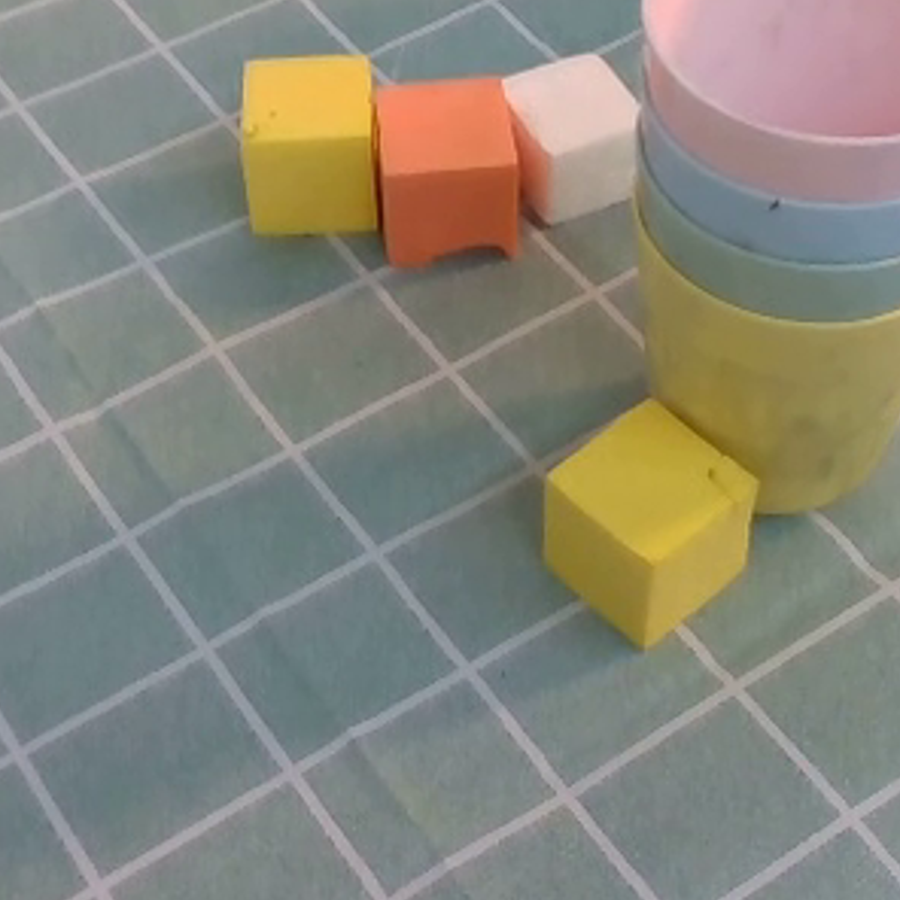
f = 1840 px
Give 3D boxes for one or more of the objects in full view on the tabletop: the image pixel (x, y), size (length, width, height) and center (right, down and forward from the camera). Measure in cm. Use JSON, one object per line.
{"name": "yellow cube", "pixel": [646, 521], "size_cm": [3.8, 3.8, 3.9], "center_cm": [4.7, 2.2, 44.0]}
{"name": "orange cube", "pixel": [448, 159], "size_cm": [3.8, 3.8, 3.8], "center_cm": [-0.1, -7.5, 52.3]}
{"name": "yellow cube", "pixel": [305, 123], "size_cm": [3.5, 3.5, 3.8], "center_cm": [-3.9, -8.4, 53.3]}

